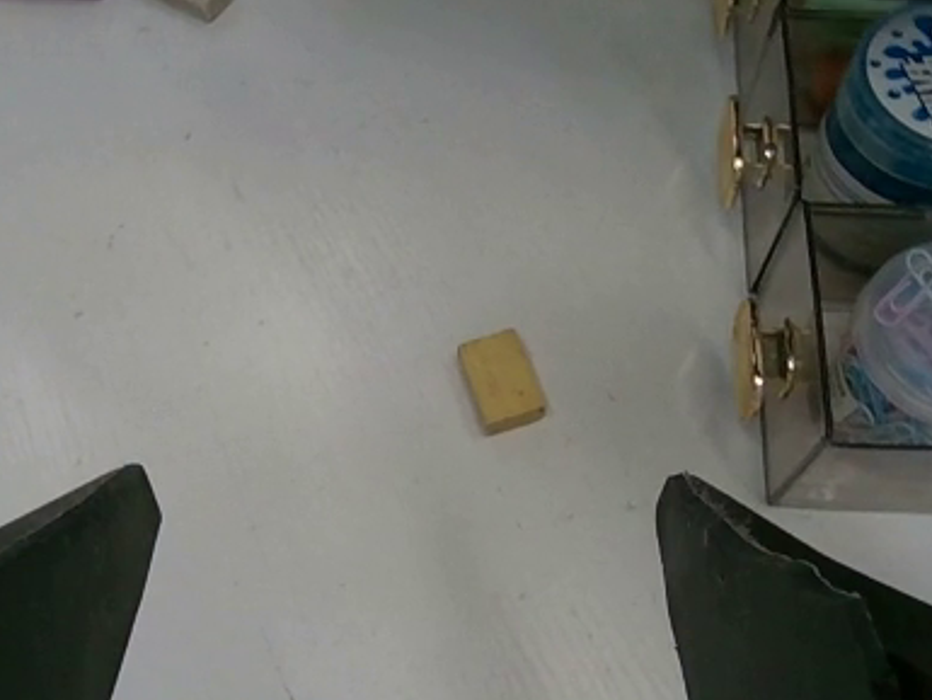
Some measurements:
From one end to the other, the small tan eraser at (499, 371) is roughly 33 millimeters.
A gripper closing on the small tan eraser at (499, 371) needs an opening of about 23 millimeters.
